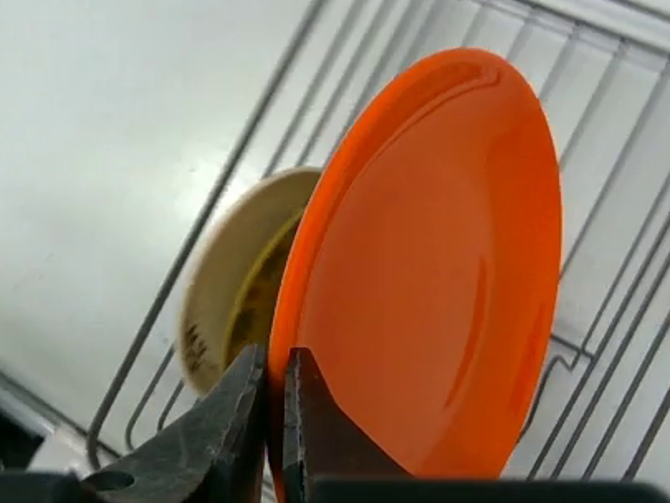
* **sensor-to-spot at x=4, y=492 distance:** 3.2 cm
* **d(the spot at x=404, y=237, the spot at x=631, y=88):** 32.0 cm
* **distance from camera to the spot at x=139, y=459:** 8.1 cm
* **Euclidean the spot at x=4, y=492–the spot at x=576, y=313:** 42.5 cm
* **camera proximity the spot at x=576, y=313 vs the spot at x=153, y=230:** the spot at x=576, y=313
* **distance from camera to the spot at x=404, y=237:** 19.2 cm
* **estimated 3D distance, the spot at x=139, y=459 to the spot at x=616, y=502:** 6.4 cm
